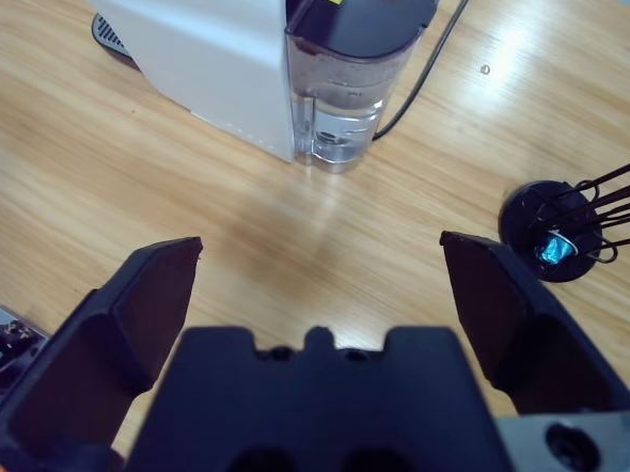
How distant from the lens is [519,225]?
33.2cm

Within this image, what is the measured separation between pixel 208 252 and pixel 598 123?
46.9cm

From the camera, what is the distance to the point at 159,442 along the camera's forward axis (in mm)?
42

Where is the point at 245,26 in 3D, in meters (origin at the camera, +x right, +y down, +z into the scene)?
(-0.042, -0.126, 0.199)

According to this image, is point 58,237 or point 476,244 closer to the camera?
point 476,244

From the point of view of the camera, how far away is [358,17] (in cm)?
19.1

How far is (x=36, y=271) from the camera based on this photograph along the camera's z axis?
319 millimetres

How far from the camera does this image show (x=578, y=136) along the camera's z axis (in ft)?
1.20

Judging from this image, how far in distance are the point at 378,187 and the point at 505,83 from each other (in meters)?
0.20

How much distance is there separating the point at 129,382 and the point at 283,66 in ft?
0.66

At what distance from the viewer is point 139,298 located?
0.264ft

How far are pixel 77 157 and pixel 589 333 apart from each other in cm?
57.4

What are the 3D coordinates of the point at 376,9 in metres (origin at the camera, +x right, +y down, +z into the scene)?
(0.036, -0.133, 0.193)

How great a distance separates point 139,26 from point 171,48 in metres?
0.03

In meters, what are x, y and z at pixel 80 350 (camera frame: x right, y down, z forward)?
(-0.050, 0.025, 0.066)

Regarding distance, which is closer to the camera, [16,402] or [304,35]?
[16,402]

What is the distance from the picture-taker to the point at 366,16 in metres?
0.19

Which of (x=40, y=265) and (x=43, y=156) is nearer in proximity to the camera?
(x=40, y=265)

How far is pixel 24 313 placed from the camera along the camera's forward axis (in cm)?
30.9

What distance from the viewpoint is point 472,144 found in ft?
1.18

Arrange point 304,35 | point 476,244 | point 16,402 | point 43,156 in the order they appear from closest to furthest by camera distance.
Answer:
1. point 16,402
2. point 476,244
3. point 304,35
4. point 43,156

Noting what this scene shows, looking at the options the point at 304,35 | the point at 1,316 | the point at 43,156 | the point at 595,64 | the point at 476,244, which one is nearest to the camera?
the point at 476,244

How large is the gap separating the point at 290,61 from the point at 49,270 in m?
0.31
